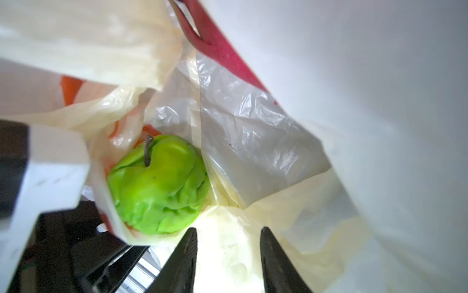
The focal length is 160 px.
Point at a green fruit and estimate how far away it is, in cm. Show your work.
Pixel: (160, 192)
Edge pixels: (145, 143), (175, 231)
Size in the image = √((175 - 145)² + (231 - 143)²) = 93 px
Physical size ≈ 6.9 cm
Depth = focal length × physical size / size in the image = 160 × 6.9 / 93 = 11.9 cm
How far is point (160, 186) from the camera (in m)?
0.12
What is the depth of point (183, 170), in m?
0.13
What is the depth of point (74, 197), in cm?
8.6
